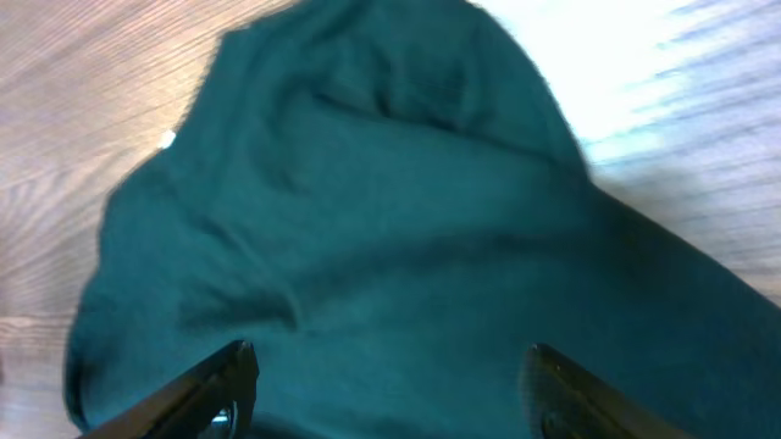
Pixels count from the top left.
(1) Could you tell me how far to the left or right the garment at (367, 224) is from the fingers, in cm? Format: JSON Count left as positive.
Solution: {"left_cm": 1.1}
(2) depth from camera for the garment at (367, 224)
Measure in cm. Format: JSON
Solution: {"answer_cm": 21.2}
